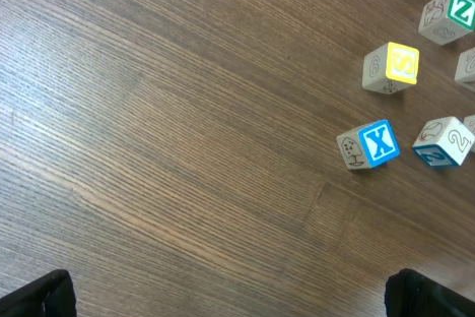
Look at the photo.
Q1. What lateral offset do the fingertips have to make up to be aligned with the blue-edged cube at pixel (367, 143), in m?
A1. It's 0.10 metres right.

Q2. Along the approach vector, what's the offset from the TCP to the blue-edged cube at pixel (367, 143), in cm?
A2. It's 16 centimetres.

